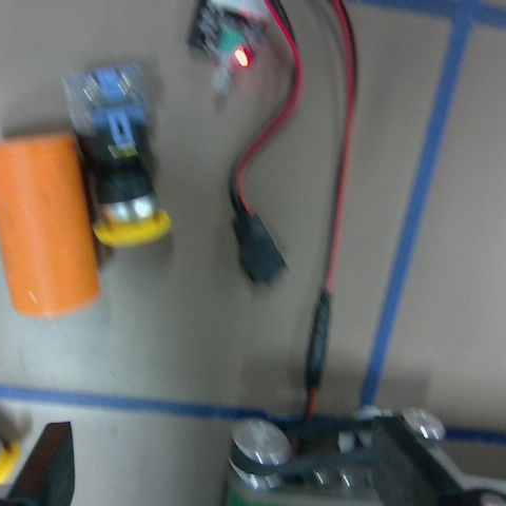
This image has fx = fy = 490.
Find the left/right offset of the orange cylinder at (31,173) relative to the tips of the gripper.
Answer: left: 8.0 centimetres
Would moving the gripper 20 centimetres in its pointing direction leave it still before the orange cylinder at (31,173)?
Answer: no
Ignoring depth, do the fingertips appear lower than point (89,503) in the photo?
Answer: no
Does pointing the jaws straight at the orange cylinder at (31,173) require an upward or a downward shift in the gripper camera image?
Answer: up
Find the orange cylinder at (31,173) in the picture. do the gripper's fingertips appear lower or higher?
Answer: lower
